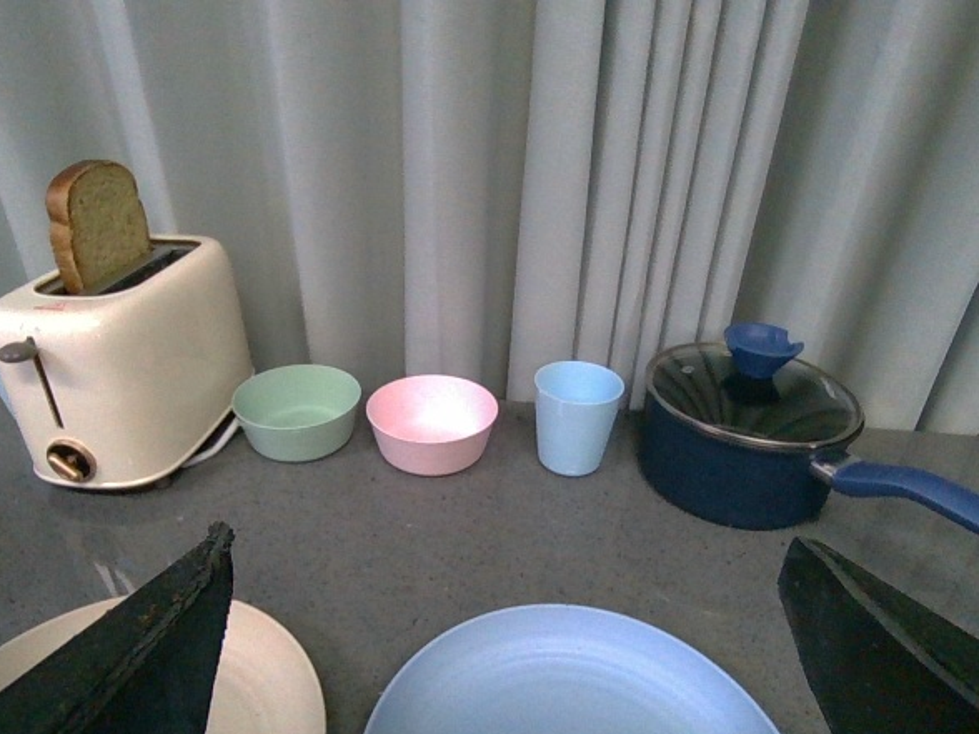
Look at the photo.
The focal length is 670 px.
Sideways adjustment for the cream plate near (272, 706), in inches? 4.2 in left
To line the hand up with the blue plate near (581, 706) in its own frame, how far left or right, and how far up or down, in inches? 2.7 in right; 10.7 in down
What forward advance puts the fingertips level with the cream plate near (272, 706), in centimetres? 15.8 cm
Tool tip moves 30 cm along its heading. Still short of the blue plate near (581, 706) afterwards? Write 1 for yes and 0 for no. 0
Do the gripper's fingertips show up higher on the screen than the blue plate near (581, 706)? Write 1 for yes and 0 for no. 1
